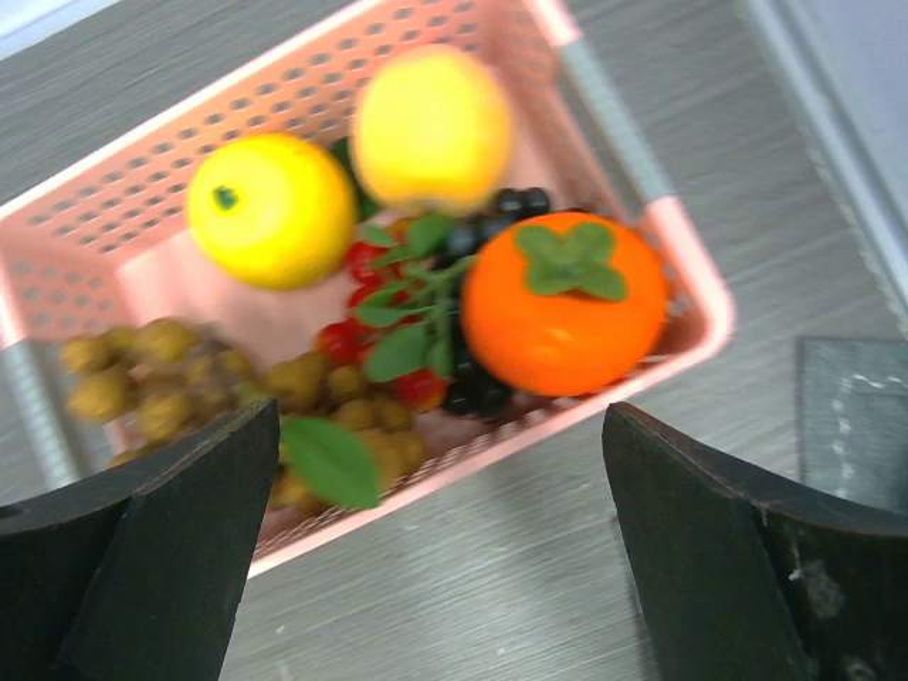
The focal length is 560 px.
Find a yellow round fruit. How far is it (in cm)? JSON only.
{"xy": [273, 199], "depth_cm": 25.9}
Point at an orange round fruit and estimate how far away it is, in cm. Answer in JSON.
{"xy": [565, 344], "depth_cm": 20.6}
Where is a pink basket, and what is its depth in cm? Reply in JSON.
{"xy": [100, 254], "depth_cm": 32.0}
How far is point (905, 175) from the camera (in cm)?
29.1
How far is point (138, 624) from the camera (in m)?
0.083
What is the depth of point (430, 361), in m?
0.247
